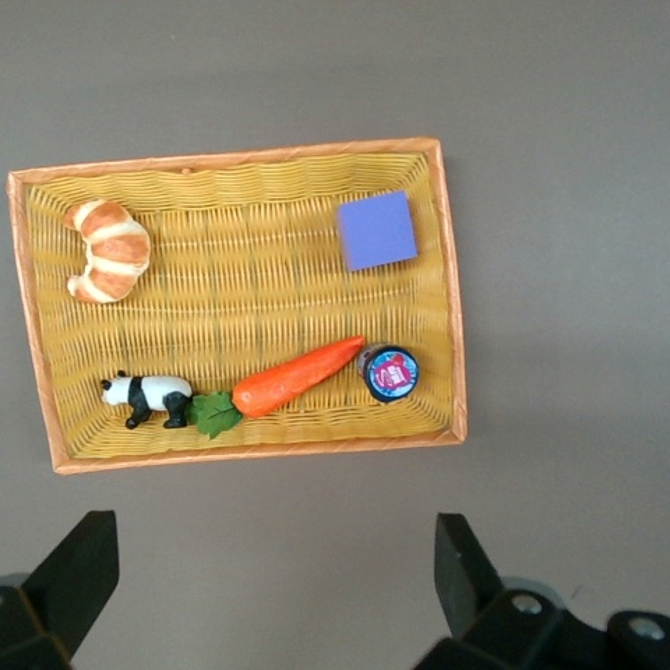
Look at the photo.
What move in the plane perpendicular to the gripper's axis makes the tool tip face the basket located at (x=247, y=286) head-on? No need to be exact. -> 5 cm left, 8 cm up
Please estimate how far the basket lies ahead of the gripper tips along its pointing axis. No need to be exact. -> 40 cm
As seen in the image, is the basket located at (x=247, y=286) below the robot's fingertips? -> no
